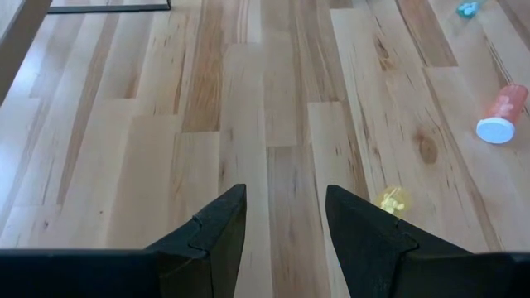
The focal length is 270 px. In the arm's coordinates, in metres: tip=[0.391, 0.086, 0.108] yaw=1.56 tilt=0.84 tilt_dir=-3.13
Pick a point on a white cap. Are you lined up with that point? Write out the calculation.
White cap: at (495, 128)
Spot straight below the gripper: (283, 244)
Gap right in the image ≈ 0.196 m
Gap up in the image ≈ 0.098 m
Image right, in the arm's axes = (cos(yaw), sin(yaw)) = (cos(1.56), sin(1.56)) = (0.011, 1.000)
Image up, in the arm's axes = (-sin(yaw), cos(yaw)) = (-1.000, 0.011)
Move = gap right × image right + gap up × image up = 0.196 × (0.011, 1.000) + 0.098 × (-1.000, 0.011) = (-0.096, 0.197) m
Target = tip + move = (0.391, 0.086) + (-0.096, 0.197) = (0.295, 0.283) m
Distance to move = √((-0.096)² + 0.197²) = 0.219 m
Lined up (within 0.02 m)? 0.219 ≥ 0.02, so no
